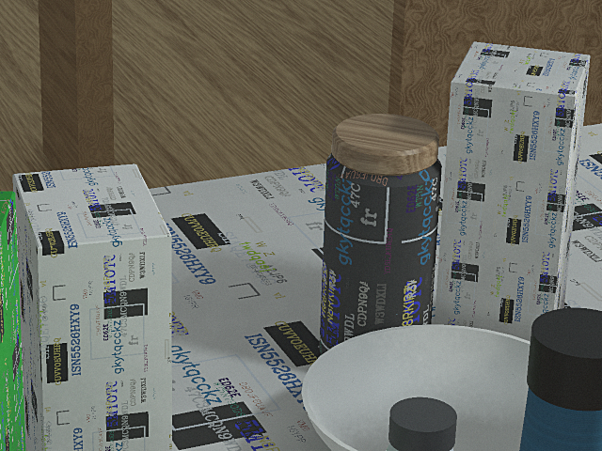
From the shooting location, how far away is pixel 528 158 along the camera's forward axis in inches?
40.29

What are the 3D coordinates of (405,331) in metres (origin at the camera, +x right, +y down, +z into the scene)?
(0.061, 0.062, 1.060)

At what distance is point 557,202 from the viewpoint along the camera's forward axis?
103.0 cm

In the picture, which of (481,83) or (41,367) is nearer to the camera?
(41,367)

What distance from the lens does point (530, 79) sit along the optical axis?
1022mm

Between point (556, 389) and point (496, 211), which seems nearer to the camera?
point (556, 389)

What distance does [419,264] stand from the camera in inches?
41.50

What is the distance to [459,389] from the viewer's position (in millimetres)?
1054

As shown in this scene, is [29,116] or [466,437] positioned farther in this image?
[29,116]

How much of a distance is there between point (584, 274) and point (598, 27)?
186.8cm

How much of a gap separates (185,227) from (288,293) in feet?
0.396

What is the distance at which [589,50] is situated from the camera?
303.9 cm

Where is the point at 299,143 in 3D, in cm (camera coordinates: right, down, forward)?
(-0.3, -15.3, 335.8)

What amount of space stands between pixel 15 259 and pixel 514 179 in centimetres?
35.5

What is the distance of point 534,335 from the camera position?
511 millimetres

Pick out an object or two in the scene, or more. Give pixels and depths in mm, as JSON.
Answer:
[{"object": "box", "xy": [510, 186], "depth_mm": 1033}]

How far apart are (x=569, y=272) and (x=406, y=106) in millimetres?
1729

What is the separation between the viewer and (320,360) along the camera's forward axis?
1023 mm
